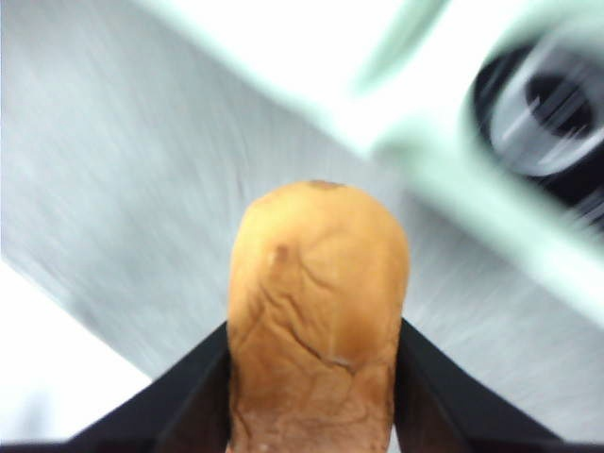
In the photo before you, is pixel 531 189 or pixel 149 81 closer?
pixel 531 189

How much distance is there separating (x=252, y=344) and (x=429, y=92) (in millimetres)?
110

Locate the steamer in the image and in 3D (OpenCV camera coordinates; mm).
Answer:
(542, 112), at (70, -34, 130)

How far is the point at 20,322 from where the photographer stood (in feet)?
0.997

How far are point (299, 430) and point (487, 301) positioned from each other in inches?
5.96

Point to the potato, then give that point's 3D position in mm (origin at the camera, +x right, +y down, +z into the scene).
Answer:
(316, 303), at (2, 17, 91)

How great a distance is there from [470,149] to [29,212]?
0.276 meters

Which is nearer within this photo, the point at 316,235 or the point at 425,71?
the point at 316,235

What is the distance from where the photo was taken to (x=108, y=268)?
275 millimetres

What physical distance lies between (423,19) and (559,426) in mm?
207

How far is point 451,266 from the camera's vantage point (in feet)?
0.712

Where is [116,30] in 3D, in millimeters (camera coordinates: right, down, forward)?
(-108, -109, 240)

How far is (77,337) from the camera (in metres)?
0.293

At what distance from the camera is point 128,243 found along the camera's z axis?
26.7 centimetres

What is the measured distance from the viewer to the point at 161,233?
0.851 feet

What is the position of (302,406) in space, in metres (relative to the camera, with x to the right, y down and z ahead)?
(-0.002, 0.040, 0.094)

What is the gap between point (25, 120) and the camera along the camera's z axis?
269 millimetres

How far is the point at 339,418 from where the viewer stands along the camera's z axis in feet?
0.307

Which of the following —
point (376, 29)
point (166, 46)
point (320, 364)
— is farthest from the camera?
point (166, 46)
